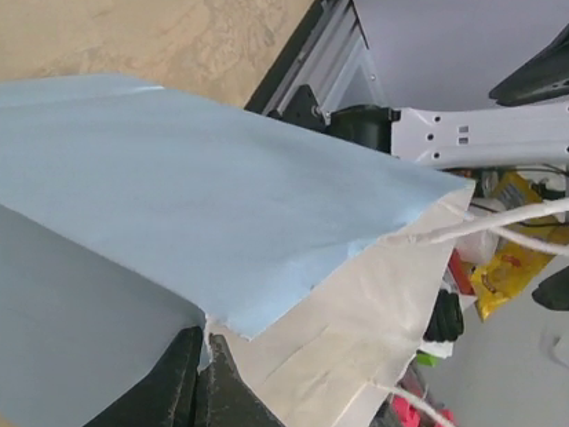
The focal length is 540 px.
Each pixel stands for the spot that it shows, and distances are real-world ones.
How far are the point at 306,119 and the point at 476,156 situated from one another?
0.233m

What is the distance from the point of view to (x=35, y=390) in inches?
6.99

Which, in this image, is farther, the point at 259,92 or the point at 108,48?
the point at 259,92

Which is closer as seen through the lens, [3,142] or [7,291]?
[7,291]

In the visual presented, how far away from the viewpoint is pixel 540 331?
2.133 m

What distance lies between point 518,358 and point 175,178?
2.196 m

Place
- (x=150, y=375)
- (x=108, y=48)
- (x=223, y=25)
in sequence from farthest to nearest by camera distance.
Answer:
1. (x=223, y=25)
2. (x=108, y=48)
3. (x=150, y=375)

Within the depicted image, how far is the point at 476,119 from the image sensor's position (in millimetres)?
519

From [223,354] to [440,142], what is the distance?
0.458 meters

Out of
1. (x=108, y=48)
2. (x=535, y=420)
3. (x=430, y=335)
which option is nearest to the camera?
(x=108, y=48)

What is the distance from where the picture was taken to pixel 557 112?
489 mm

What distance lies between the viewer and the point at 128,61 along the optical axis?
462mm

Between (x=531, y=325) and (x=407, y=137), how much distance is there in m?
1.884

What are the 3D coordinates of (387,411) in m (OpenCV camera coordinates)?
(0.169, 0.325, 0.882)

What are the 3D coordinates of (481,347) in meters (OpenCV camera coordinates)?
(0.772, 0.531, 2.162)

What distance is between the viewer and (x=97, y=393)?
16.1 cm

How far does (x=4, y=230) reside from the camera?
0.157 metres

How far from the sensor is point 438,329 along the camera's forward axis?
913 millimetres

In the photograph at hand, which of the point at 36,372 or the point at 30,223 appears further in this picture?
the point at 36,372

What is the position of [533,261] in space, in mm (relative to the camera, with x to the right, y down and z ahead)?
(436, 85, 982)

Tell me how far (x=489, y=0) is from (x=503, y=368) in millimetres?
1705

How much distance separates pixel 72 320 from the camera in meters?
0.154

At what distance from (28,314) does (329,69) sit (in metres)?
0.655
